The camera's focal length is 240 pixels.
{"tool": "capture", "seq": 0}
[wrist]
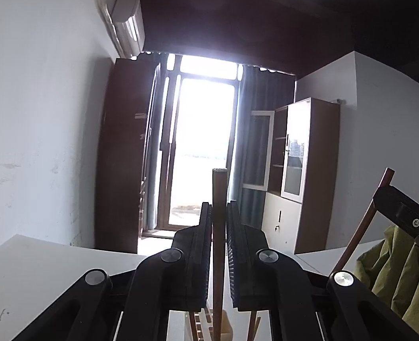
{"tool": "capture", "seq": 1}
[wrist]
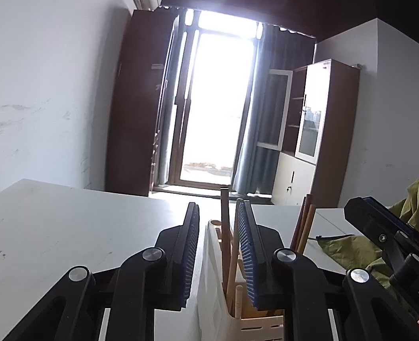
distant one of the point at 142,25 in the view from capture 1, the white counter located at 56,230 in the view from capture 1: point at 142,25 in the view from capture 1
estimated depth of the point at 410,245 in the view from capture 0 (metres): 0.4
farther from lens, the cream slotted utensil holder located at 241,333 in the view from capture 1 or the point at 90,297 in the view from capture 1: cream slotted utensil holder located at 241,333 in the view from capture 1
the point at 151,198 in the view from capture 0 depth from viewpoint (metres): 3.1
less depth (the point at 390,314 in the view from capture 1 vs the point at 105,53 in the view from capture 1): point at 390,314 in the view from capture 1
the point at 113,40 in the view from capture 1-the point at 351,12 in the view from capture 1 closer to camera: point at 113,40 in the view from capture 1
